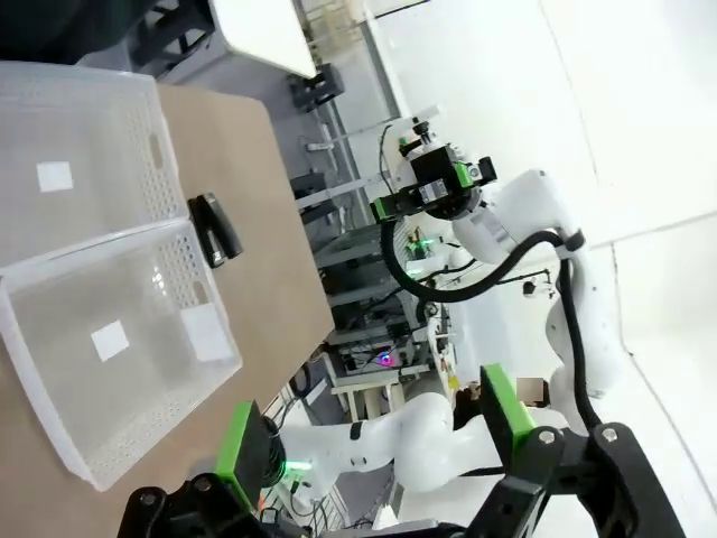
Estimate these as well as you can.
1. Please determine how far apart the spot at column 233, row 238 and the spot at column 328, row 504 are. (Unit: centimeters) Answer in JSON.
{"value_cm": 77.3}
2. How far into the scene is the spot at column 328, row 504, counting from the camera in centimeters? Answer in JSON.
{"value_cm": 97.8}
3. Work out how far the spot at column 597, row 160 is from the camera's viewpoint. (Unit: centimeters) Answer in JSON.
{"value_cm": 317.2}
